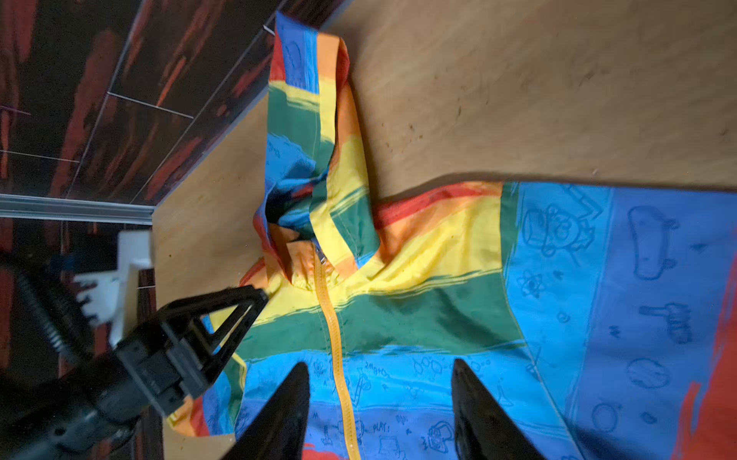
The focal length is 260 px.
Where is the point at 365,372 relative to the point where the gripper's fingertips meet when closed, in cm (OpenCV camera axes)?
(-0.6, 9.0, 17.4)

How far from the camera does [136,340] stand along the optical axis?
7.53 inches

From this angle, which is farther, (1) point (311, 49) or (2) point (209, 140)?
(2) point (209, 140)

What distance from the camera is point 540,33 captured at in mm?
195

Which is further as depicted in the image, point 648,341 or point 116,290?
point 116,290

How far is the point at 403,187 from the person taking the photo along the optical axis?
259 millimetres

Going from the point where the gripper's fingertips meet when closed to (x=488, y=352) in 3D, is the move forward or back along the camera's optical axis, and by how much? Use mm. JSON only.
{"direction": "forward", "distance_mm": 102}

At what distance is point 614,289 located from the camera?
0.16 m

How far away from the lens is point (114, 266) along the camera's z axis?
20.3 centimetres

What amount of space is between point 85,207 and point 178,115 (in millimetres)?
443

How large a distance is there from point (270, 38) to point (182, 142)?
29.9 centimetres

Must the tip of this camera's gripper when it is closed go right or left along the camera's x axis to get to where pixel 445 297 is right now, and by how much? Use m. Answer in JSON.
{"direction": "right", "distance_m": 0.063}

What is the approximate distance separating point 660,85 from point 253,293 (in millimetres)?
335

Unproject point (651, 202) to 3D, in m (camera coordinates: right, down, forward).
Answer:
(0.168, -0.014, 0.154)

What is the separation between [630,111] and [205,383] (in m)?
0.35

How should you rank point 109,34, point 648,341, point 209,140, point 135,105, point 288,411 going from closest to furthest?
point 288,411
point 648,341
point 109,34
point 135,105
point 209,140

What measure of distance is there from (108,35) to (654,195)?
1.778 feet

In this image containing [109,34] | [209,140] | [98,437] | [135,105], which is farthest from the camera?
[209,140]

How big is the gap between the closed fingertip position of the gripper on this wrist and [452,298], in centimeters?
13.9

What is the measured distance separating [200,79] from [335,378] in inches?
17.55

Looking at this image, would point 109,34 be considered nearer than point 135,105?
Yes

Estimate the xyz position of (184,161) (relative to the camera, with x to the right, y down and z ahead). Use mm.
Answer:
(-422, -141, 585)

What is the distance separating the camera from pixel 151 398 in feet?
0.63

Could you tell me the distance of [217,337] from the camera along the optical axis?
0.22m

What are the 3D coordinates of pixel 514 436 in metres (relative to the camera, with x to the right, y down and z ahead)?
(0.033, 0.045, 0.060)

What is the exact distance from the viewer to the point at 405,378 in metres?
0.24

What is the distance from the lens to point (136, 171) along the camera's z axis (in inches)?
22.61
